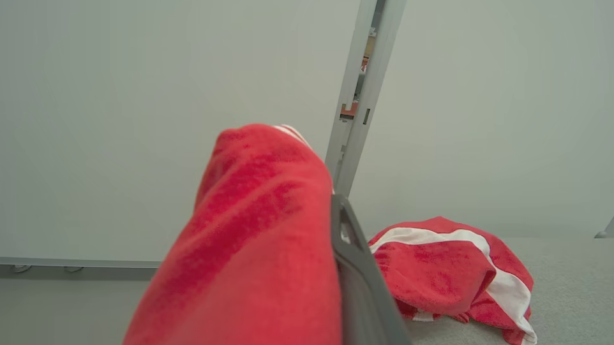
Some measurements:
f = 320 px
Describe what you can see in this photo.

Red cloth fills the lower middle of the view, next to a dark grey gripper part. To the right, a crumpled red and white cloth lies on a grey surface. Behind them are plain pale panels with a narrow slanted gap between them, through which a few small orange and brown things show.

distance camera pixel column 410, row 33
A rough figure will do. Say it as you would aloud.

Sixty-two centimetres.

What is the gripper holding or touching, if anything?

It appears to be touching or holding a piece of red cloth.

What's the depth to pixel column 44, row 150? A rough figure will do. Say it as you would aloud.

Fifty-seven centimetres.

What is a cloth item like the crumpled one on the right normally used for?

Wearing, or wiping and drying

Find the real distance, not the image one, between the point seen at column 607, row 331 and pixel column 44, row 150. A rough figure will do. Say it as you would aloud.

Ninety-one centimetres.

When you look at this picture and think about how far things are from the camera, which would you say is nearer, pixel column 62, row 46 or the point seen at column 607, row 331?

The point seen at column 607, row 331.

